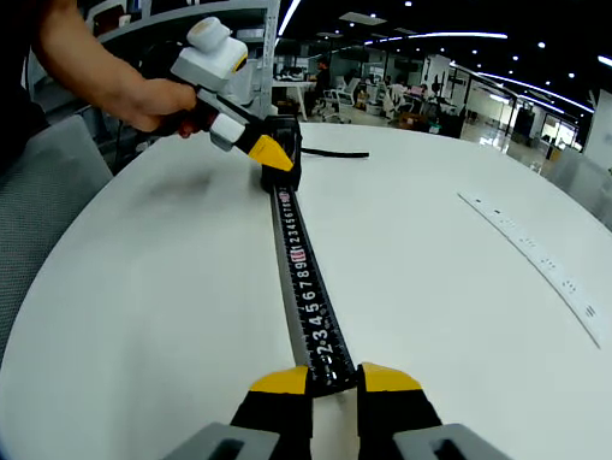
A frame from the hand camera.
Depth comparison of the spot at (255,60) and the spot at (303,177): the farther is the spot at (255,60).
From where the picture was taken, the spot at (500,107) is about 4.260 m away.
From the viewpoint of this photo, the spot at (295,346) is 0.138 m away.
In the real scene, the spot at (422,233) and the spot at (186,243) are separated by 0.232 m, point to point.
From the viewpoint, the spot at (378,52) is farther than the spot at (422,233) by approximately 4.839 m.
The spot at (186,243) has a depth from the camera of 0.218 m.
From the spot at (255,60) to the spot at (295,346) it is 1.328 m.
